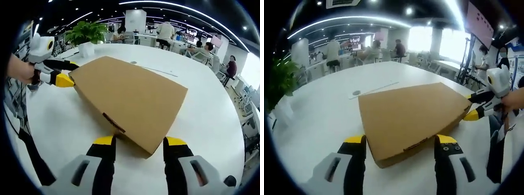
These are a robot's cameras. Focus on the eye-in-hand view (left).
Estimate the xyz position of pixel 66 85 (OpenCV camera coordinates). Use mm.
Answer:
(-141, -27, 154)

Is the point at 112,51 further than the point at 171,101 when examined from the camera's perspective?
Yes

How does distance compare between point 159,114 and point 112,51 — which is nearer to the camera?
point 159,114

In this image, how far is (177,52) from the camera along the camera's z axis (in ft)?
7.354

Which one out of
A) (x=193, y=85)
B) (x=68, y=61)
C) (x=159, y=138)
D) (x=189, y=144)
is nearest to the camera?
(x=159, y=138)

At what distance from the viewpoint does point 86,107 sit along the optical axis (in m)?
0.239

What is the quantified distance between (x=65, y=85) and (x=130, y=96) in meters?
0.149

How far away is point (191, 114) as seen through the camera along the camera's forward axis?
0.219 meters

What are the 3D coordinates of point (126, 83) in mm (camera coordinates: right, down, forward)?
(-6, -26, 157)

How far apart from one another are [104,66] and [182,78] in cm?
36.1

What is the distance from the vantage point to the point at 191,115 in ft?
0.709

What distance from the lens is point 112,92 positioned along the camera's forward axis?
0.465 feet

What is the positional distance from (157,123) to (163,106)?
0.099ft

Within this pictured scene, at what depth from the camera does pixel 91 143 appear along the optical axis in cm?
16.4

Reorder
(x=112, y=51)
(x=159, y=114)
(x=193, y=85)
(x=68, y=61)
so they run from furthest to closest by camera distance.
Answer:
(x=112, y=51) → (x=193, y=85) → (x=68, y=61) → (x=159, y=114)

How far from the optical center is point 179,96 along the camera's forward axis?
0.133m

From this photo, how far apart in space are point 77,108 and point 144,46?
0.921 m

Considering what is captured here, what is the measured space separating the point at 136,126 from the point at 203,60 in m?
2.503

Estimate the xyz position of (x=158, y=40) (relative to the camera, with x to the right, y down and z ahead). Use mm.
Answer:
(793, -1654, 1964)

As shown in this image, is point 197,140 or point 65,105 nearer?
point 197,140

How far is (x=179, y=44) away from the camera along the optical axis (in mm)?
2045

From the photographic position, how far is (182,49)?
6.562ft

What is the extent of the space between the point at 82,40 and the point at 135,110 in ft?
2.247
